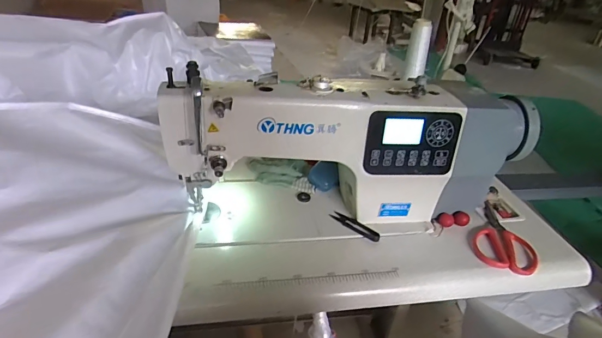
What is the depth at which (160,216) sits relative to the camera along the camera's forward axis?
24.56 inches

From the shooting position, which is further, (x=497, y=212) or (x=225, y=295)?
(x=497, y=212)

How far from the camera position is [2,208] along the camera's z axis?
546 mm

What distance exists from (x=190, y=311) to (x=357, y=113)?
0.36 meters

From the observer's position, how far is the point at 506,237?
2.253 ft

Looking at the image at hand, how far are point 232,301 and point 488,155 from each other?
504mm

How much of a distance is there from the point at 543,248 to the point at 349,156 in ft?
1.33

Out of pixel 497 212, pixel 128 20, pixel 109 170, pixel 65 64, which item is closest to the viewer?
pixel 109 170

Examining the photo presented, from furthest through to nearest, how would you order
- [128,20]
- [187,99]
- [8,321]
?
[128,20]
[187,99]
[8,321]

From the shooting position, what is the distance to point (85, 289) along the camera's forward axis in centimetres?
44.3

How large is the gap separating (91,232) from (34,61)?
980mm

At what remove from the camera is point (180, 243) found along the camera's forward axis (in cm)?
55.5

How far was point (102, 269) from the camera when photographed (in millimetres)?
481

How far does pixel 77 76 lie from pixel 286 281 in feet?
3.67

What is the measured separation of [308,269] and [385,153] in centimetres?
21.6

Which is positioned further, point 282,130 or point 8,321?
point 282,130

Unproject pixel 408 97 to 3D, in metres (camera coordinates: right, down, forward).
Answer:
(0.169, -0.113, 0.608)

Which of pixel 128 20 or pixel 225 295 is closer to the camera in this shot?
pixel 225 295

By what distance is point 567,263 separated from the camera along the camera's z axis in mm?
660

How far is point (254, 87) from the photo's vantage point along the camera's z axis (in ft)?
1.91

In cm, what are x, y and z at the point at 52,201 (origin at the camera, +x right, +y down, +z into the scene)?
(-37.3, 4.9, 57.7)

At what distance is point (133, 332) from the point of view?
0.40 m

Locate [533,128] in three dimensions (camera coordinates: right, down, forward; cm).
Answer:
(39.1, -6.8, 64.9)
